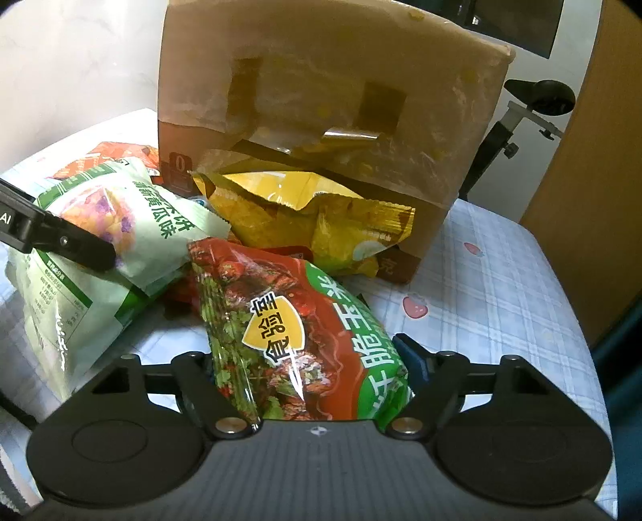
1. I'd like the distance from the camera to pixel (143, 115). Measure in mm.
Looks like 548 millimeters.
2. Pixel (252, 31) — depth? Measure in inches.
The depth is 6.6 inches.
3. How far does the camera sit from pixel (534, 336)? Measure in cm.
Maybe 24.4 centimeters.
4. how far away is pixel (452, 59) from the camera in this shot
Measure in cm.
Its depth is about 13.7 centimeters.
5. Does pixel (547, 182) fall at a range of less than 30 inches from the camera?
Yes
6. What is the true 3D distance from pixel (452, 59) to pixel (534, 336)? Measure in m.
Roughly 0.271 meters in a straight line.
